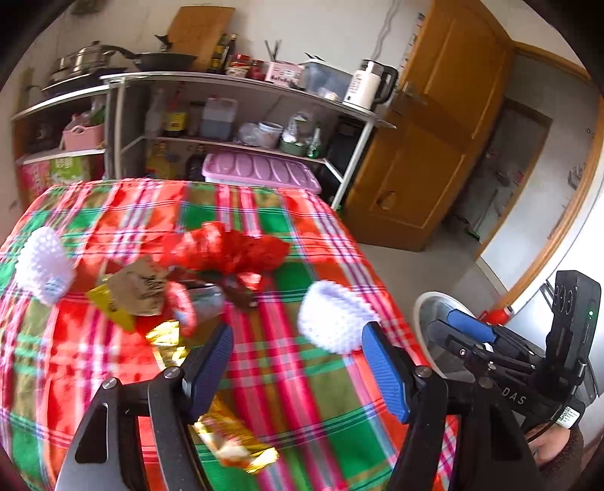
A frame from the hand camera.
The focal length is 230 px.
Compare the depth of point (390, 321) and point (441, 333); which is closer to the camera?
point (441, 333)
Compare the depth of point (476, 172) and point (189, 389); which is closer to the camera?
point (189, 389)
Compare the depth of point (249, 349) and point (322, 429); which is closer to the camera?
point (322, 429)
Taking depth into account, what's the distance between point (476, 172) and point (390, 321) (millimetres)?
3236 millimeters
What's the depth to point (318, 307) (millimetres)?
189 millimeters
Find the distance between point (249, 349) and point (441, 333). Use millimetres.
163 millimeters
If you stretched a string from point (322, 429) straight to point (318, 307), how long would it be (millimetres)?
104 millimeters
